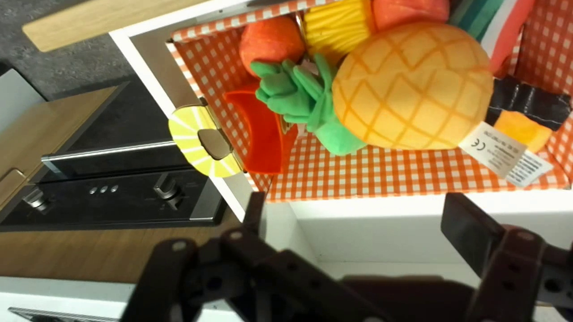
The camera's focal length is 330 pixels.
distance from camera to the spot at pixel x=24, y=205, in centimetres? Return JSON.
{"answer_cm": 76.9}

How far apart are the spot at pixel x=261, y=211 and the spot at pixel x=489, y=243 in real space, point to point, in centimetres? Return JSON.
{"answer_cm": 8.8}

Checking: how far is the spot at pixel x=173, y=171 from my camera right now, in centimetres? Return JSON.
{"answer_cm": 65.3}

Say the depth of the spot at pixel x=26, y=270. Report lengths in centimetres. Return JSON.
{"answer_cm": 61.1}

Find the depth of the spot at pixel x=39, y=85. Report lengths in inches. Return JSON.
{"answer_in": 57.4}

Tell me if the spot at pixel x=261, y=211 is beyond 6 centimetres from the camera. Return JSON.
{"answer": true}

